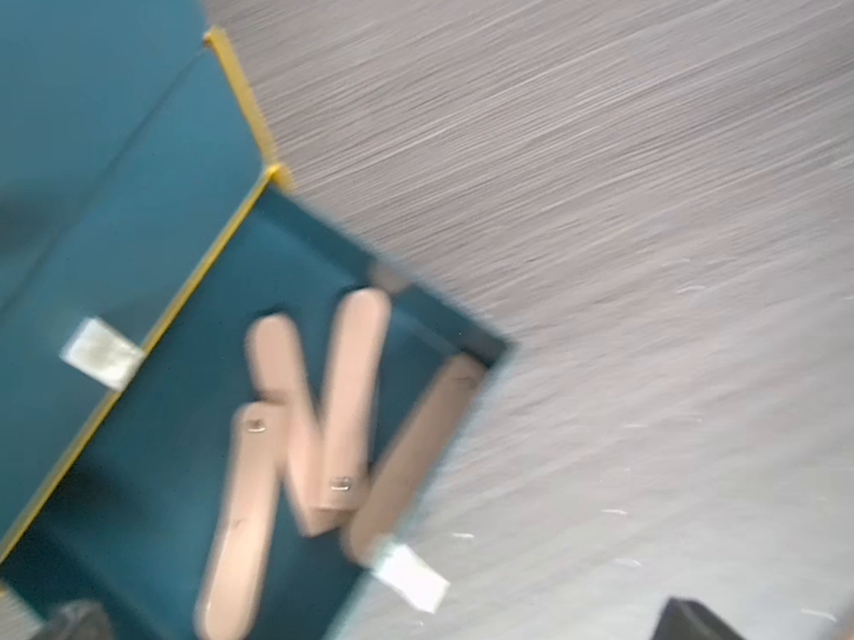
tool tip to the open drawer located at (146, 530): 21.8 centimetres
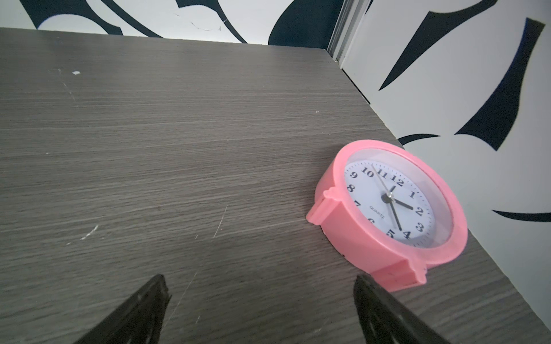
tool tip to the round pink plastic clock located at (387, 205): 11.6 centimetres
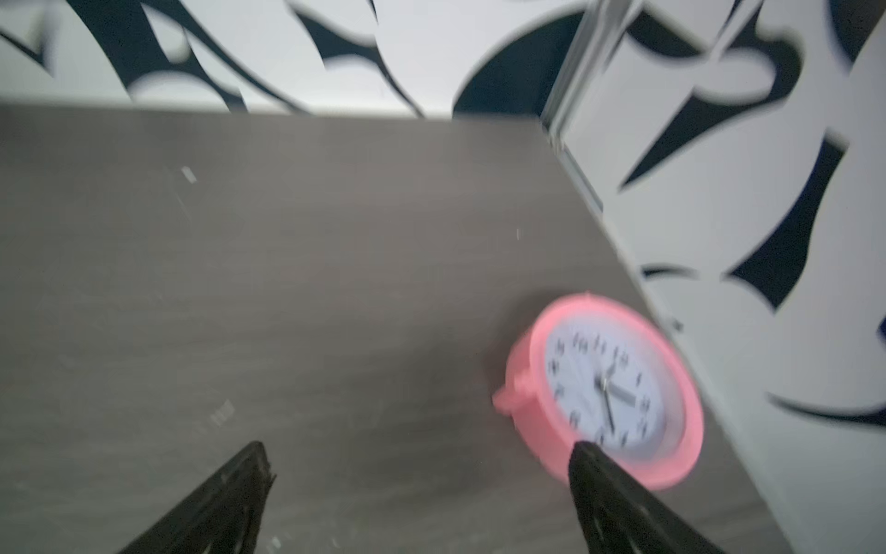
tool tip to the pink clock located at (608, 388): 14.6 centimetres
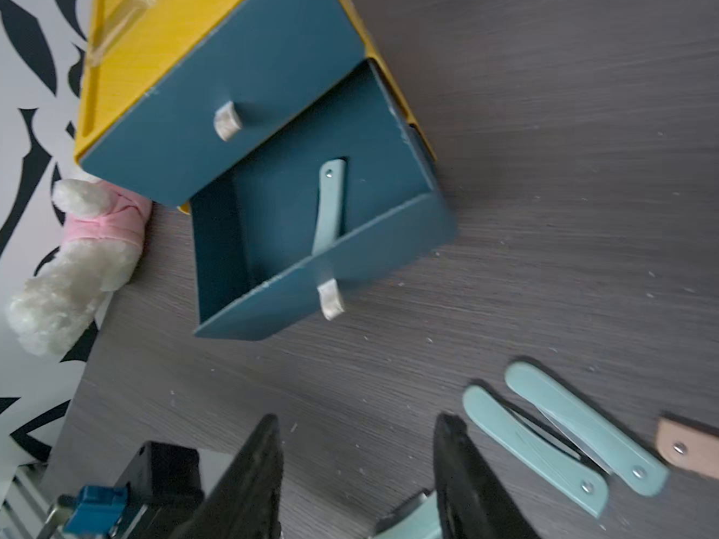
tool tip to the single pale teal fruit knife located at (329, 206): 20.4 centimetres
